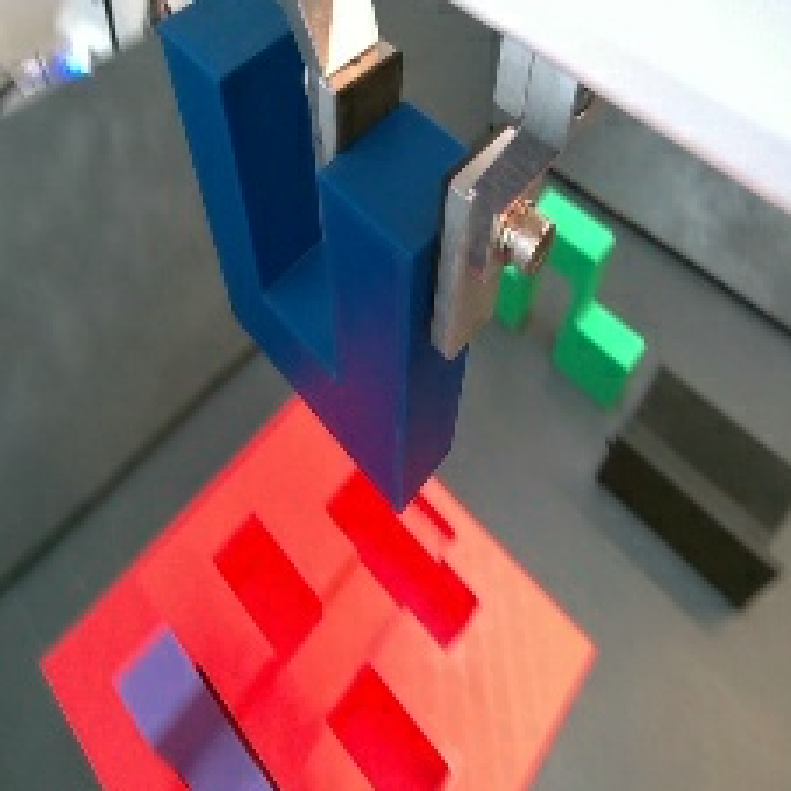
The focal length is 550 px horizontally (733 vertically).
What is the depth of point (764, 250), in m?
0.517
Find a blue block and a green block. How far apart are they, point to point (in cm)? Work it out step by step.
Blue block: pixel (169, 701), depth ≈ 25.3 cm
Green block: pixel (593, 351), depth ≈ 45.2 cm
Difference across the image ≈ 30.7 cm
Depth difference = 45.2 − 25.3 = 19.9 cm
Distance = √(difference across the image² + depth difference²) = √(30.7² + 19.9²) = 36.6 cm
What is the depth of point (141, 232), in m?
0.433
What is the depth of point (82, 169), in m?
0.409
